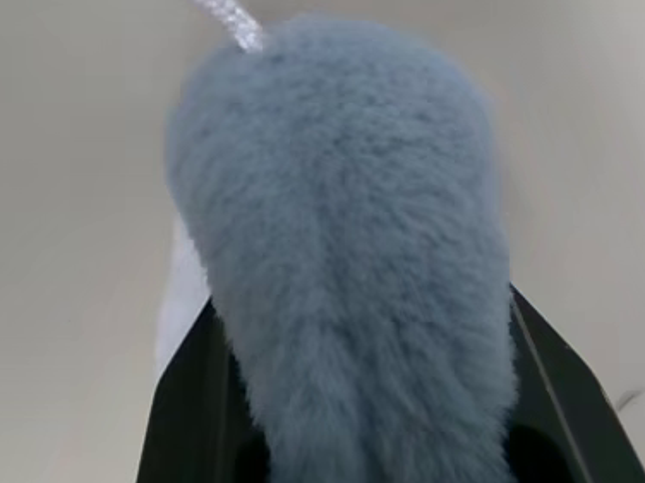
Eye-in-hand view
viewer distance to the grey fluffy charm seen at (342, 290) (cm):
6.5
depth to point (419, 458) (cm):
6.3
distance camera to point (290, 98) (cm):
7.0
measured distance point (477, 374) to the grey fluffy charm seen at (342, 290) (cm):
1.5
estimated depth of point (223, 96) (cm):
7.3
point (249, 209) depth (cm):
6.8
